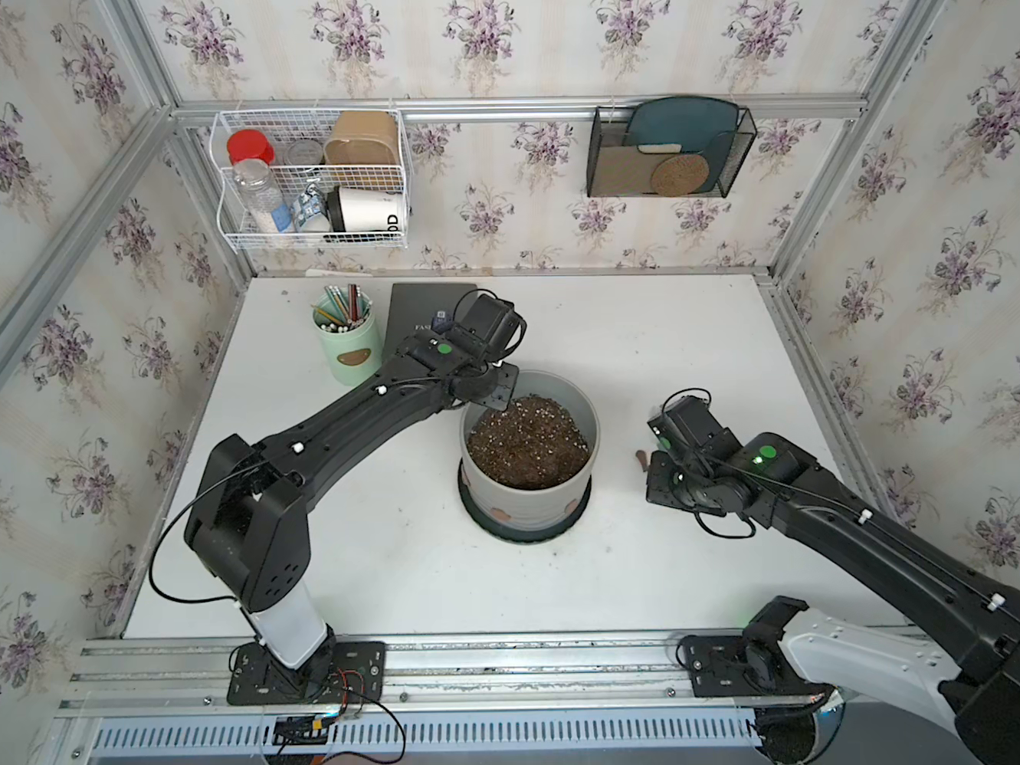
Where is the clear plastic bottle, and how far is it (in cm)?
(256, 182), 85.9 cm
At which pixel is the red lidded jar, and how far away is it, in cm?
(247, 142), 93.8 cm
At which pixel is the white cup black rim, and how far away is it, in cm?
(347, 210), 94.8 cm
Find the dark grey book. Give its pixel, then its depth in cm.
(409, 306), 111.3 cm
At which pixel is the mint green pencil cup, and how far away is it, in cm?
(351, 339), 92.5 cm
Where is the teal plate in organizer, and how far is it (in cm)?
(703, 126), 95.6 cm
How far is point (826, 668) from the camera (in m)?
0.591
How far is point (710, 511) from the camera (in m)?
0.711
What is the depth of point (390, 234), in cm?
96.2
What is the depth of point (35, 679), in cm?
69.3
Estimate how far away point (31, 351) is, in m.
0.699
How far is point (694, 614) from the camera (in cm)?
80.1
